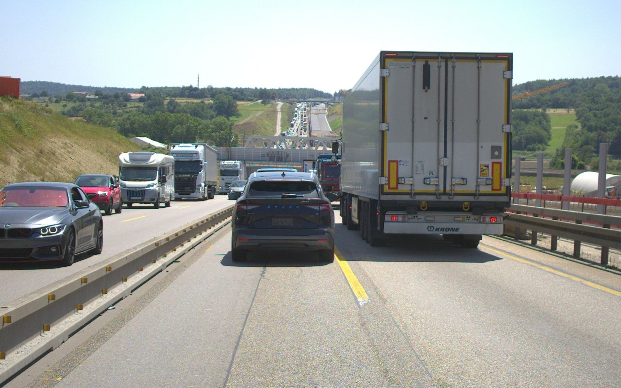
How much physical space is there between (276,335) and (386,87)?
1211 cm

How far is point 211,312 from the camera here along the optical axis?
12.3 m

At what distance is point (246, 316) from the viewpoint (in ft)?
39.1

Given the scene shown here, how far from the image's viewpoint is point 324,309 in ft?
41.6

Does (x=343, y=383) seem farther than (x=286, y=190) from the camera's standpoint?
No

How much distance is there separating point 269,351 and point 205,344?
0.70 meters

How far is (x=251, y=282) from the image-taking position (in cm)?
1575

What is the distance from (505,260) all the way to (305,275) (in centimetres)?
534

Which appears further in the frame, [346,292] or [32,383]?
[346,292]

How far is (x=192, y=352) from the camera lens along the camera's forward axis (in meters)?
9.60

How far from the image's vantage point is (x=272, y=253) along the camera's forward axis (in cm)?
1859

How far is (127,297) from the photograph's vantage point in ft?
43.0

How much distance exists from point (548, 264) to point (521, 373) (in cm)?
1153

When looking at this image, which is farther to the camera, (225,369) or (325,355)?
(325,355)

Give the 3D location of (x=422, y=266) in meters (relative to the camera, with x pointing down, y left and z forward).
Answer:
(1.30, -1.95, 18.93)

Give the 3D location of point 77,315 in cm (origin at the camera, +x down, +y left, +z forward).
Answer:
(118, 220, 1055)

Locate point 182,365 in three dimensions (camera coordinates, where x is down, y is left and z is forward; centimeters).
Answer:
(138, 100, 877)

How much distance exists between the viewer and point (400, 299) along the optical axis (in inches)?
540

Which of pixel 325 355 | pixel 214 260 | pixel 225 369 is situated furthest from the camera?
pixel 214 260

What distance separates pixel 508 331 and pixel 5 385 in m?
5.26

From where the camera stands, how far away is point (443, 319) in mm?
11866

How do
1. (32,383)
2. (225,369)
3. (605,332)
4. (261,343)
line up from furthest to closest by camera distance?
(605,332) > (261,343) > (225,369) > (32,383)

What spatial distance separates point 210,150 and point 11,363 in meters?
70.2
